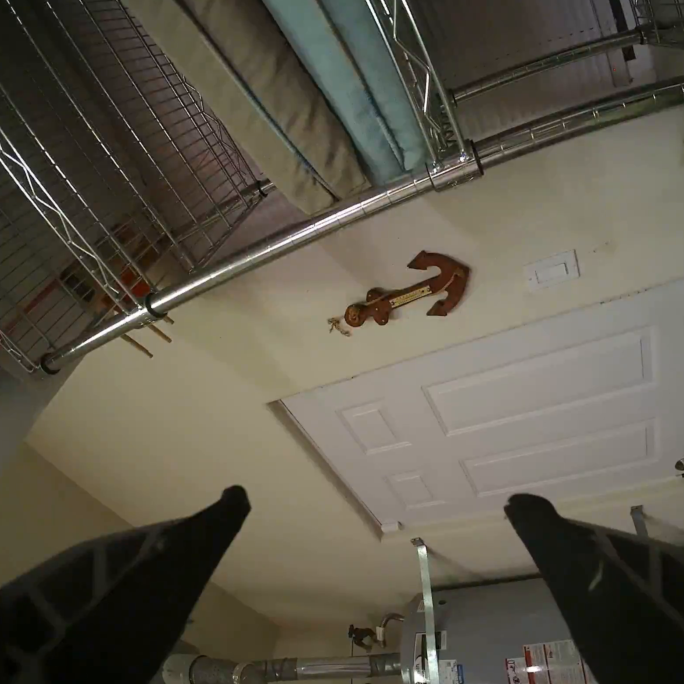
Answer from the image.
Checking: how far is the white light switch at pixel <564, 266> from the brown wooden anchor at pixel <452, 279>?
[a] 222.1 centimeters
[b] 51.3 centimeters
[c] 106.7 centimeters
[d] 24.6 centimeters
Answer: d
